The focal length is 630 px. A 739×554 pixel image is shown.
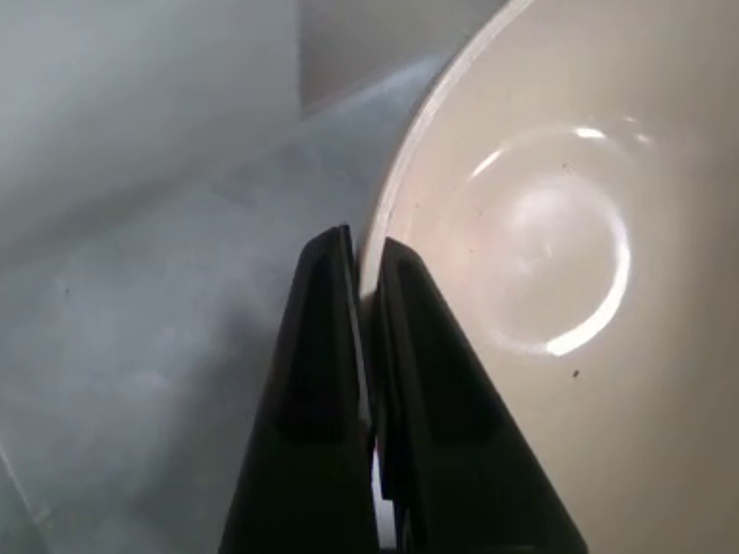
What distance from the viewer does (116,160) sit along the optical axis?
445 mm

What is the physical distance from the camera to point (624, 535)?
6.42 inches

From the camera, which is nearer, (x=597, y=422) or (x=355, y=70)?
(x=597, y=422)

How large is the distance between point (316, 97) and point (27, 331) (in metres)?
0.405

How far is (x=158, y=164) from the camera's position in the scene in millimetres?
503

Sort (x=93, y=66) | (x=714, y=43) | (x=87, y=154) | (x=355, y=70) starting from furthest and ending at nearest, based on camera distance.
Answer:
(x=355, y=70)
(x=87, y=154)
(x=93, y=66)
(x=714, y=43)

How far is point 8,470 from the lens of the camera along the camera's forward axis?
25.84 inches

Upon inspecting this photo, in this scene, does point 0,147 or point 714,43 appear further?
point 0,147

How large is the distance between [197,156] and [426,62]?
1.090 ft

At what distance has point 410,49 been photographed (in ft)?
2.087

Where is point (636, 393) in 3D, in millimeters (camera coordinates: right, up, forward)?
(75, -33, 186)

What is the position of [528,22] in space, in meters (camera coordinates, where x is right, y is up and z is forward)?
(0.033, 0.054, 0.136)

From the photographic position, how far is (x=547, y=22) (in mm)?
139

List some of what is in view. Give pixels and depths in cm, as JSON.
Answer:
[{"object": "bowl", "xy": [664, 258], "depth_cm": 18.7}]

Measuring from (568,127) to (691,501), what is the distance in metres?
0.102

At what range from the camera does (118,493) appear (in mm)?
679

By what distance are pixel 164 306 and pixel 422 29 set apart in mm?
402

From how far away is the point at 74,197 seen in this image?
0.464 m
